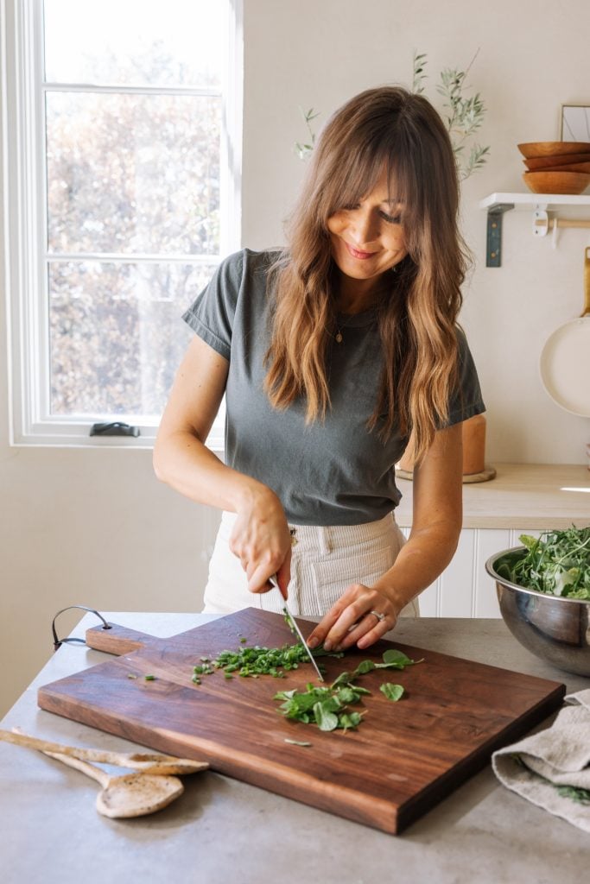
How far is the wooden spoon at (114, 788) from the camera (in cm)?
94.0
